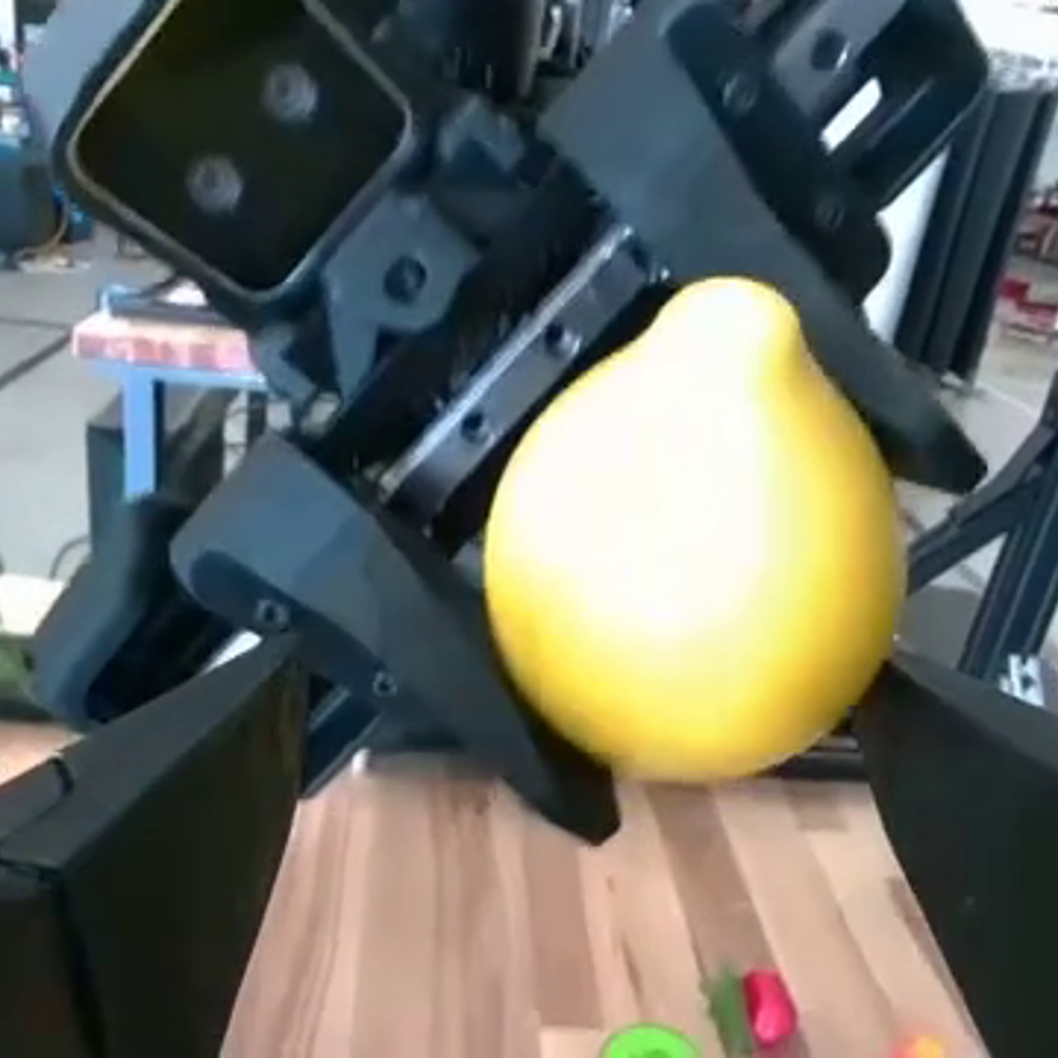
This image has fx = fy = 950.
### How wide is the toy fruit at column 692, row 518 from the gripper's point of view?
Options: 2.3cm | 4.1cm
4.1cm

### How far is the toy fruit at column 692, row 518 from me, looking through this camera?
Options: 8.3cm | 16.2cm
8.3cm

